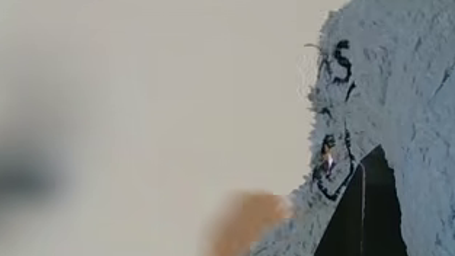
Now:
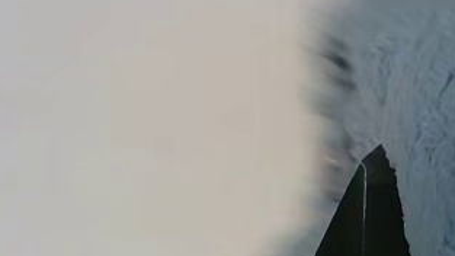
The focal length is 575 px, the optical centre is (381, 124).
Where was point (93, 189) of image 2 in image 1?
out of view
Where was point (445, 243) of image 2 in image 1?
moved
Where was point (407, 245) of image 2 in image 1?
on the gripper
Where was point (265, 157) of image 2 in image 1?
out of view
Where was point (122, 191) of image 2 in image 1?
out of view
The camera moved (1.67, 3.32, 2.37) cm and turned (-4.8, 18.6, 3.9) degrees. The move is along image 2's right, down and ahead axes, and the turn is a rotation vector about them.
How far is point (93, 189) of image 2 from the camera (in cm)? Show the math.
In image 1: out of view, so can't triangulate
Depth ≈ 17.0 cm
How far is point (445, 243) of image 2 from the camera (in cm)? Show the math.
In image 1: it moved, so can't triangulate
Depth ≈ 8.3 cm
